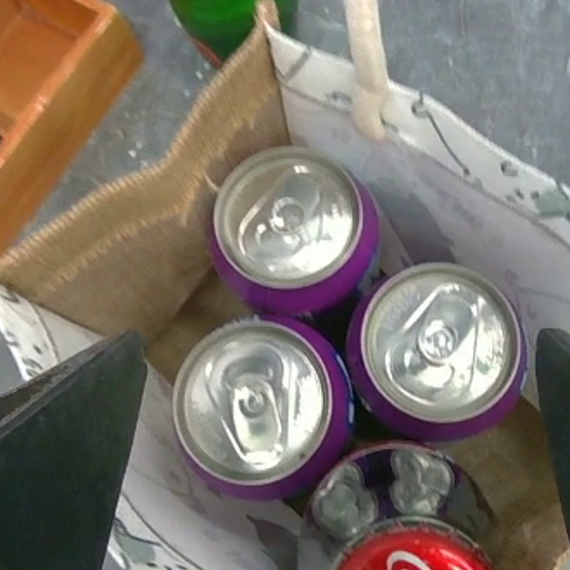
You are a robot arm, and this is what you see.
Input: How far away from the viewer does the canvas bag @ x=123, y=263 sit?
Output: It's about 24.1 cm away.
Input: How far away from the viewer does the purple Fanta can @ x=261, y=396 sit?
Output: It's about 22.6 cm away.
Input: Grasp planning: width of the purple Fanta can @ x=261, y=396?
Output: I'd put it at 6.0 cm.
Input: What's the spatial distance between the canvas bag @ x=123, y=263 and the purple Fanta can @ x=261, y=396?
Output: About 6.9 cm apart.
